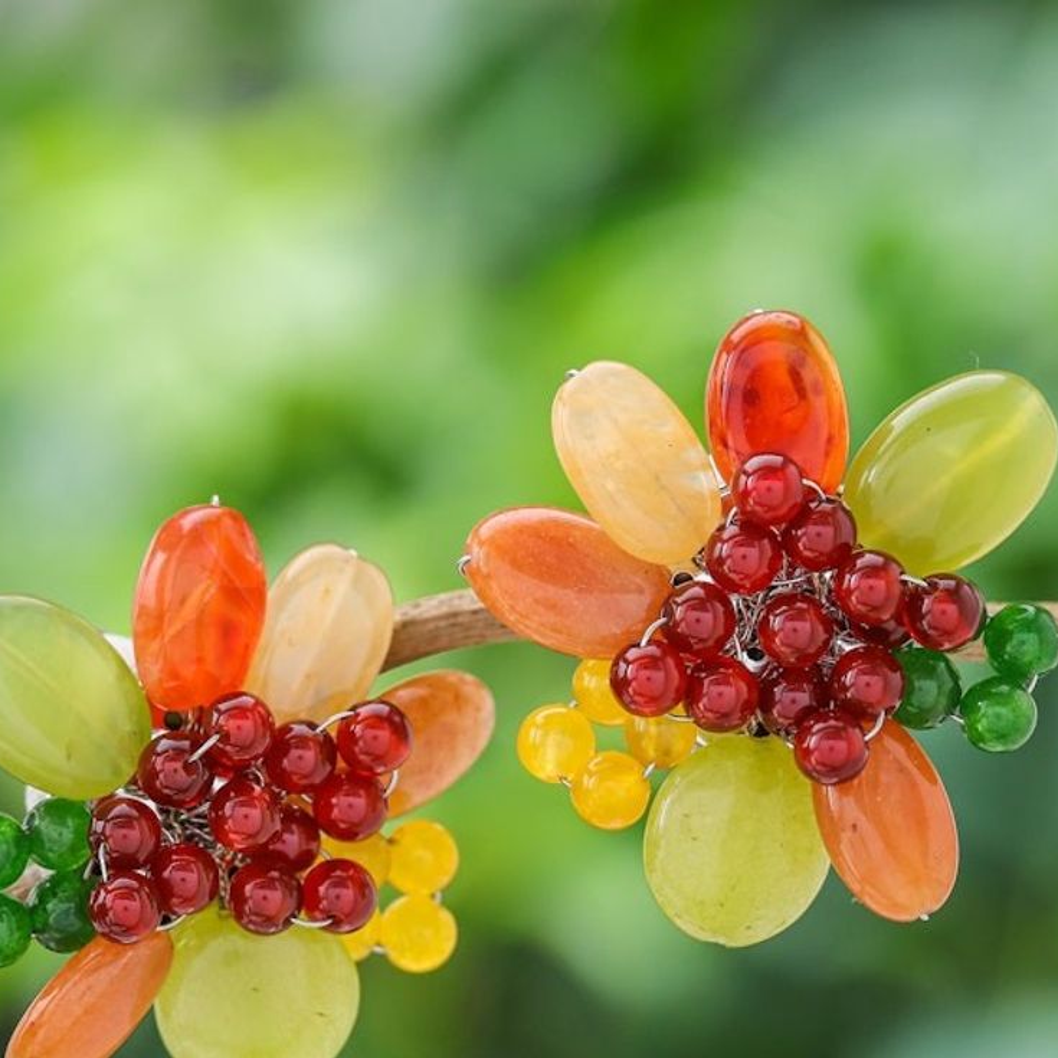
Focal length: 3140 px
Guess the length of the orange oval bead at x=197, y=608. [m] Roughly 0.012 metres.
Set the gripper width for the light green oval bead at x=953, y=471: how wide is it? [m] Roughly 0.010 metres.
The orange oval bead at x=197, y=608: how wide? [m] Roughly 0.008 metres.
